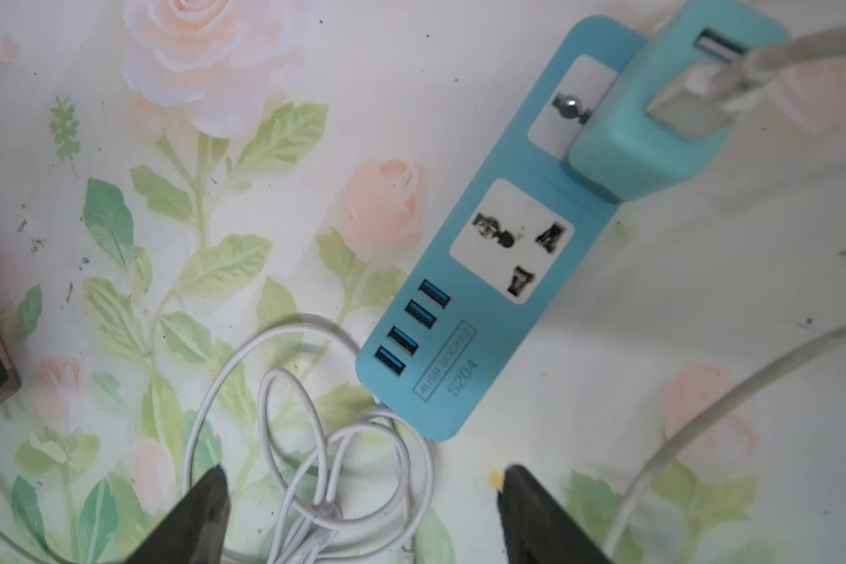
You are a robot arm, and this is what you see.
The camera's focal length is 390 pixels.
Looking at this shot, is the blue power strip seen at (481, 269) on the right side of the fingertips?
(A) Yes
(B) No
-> A
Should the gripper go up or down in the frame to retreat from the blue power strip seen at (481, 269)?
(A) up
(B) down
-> B
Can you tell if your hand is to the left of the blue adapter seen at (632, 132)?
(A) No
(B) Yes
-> B
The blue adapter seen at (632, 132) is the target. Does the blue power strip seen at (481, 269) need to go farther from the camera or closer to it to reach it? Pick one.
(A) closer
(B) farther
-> A
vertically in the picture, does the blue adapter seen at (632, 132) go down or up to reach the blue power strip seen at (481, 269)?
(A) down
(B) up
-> A
